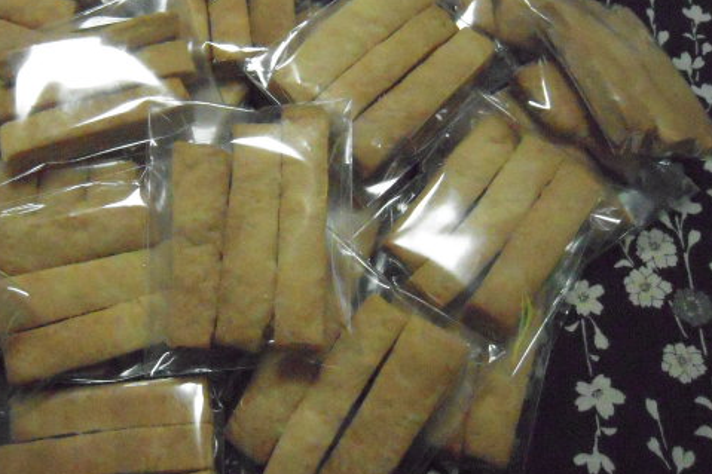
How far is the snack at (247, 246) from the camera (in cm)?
40.2
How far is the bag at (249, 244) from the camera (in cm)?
40.2
